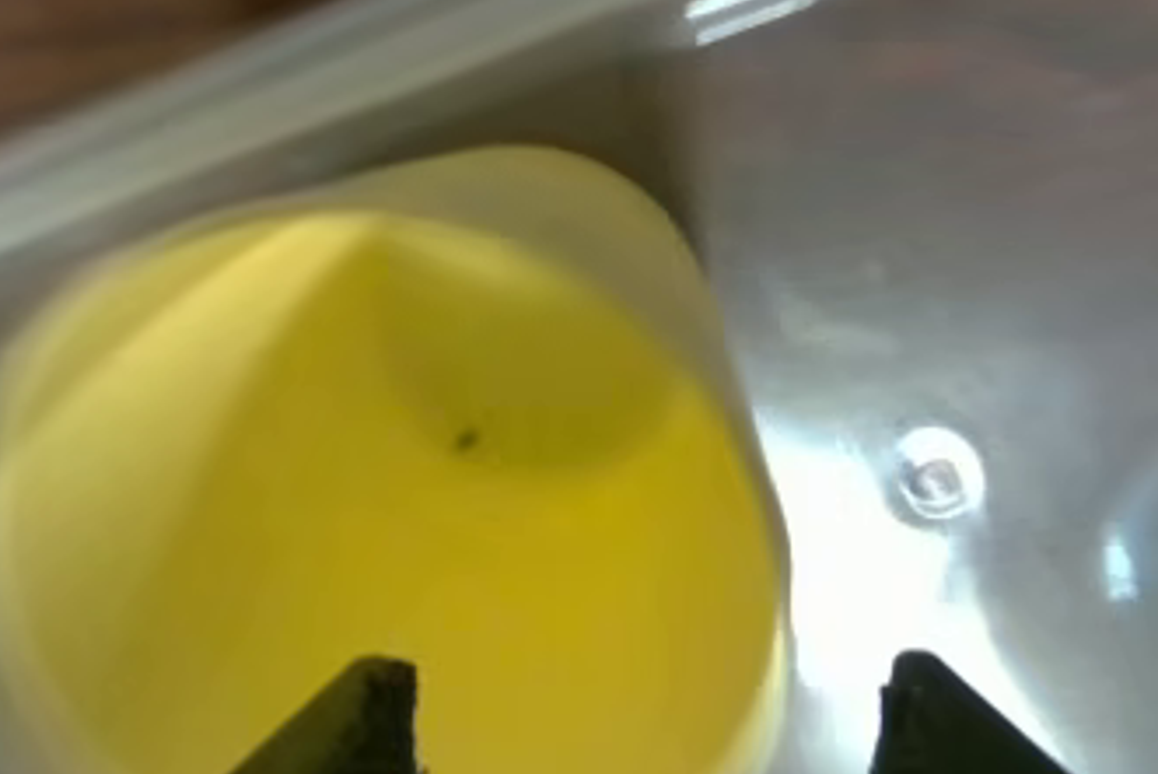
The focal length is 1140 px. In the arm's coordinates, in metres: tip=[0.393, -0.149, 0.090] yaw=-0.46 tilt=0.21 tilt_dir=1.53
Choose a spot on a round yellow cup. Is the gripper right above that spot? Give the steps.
Round yellow cup: pixel (523, 481)
Spot straight below the gripper: (664, 404)
Error right in the image ≈ -0.021 m
Error up in the image ≈ -0.012 m
Image right, in the arm's axes = (cos(yaw), sin(yaw)) = (cos(-0.46), sin(-0.46)) = (0.896, -0.444)
Image up, in the arm's axes = (-sin(yaw), cos(yaw)) = (0.444, 0.896)
Move = error right × image right + error up × image up = -0.021 × (0.896, -0.444) + (-0.012) × (0.444, 0.896) = (-0.024, -0.001) m
Target = tip + move = (0.393, -0.149) + (-0.024, -0.001) = (0.369, -0.150) m
Length of the move = √((-0.024)² + (-0.001)²) = 0.024 m
Lined up (within 0.02 m)? 0.024 ≥ 0.02, so no
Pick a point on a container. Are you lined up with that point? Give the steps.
Container: pixel (1145, 68)
Spot straight below the gripper: (664, 404)
Error right in the image ≈ 0.068 m
Error up in the image ≈ 0.049 m
Image right, in the arm's axes = (cos(yaw), sin(yaw)) = (cos(-0.46), sin(-0.46)) = (0.896, -0.444)
Image up, in the arm's axes = (-sin(yaw), cos(yaw)) = (0.444, 0.896)
Move = error right × image right + error up × image up = 0.068 × (0.896, -0.444) + 0.049 × (0.444, 0.896) = (0.083, 0.014) m
Target = tip + move = (0.393, -0.149) + (0.083, 0.014) = (0.476, -0.135) m
Length of the move = √(0.083² + 0.014²) = 0.084 m
Lined up (within 0.02 m)? 0.084 ≥ 0.02, so no
